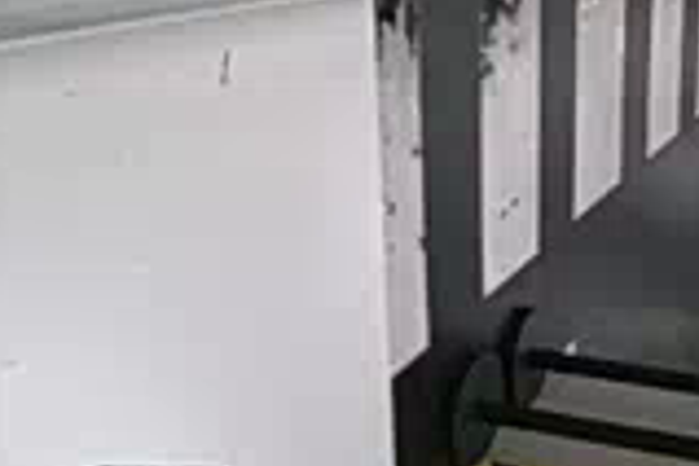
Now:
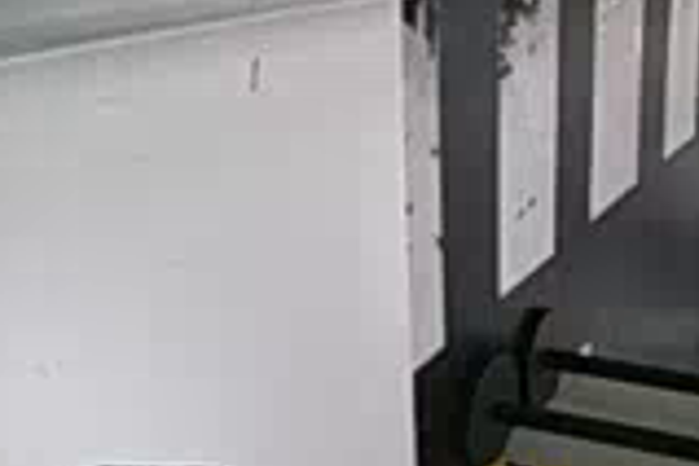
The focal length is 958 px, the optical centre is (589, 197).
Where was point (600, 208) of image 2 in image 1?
[583, 207]
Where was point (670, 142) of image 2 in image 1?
[653, 141]
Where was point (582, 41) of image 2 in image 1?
[564, 41]
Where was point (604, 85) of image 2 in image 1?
[587, 84]
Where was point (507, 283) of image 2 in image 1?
[491, 282]
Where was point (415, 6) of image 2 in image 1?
[395, 3]
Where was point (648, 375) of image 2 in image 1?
[633, 374]
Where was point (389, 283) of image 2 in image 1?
[366, 278]
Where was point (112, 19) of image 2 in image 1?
[80, 11]
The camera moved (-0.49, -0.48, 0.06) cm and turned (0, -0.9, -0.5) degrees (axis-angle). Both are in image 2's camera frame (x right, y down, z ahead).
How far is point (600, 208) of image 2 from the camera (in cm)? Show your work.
Match in image 1: (583, 207)
Lens distortion: small
Corrected for the turn = (583, 207) rotated by (0, 0.9, 0.5) degrees = (598, 207)
Disparity in x = 598 - 600 = -2 px, too small to triangulate
Estimated depth ~ 346.3 cm
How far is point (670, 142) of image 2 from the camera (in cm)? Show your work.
Match in image 1: (653, 141)
Lens distortion: small
Corrected for the turn = (653, 141) rotated by (0, 0.9, 0.5) degrees = (669, 142)
Disparity in x = 669 - 670 = -1 px, too small to triangulate
Estimated depth ~ 430.3 cm
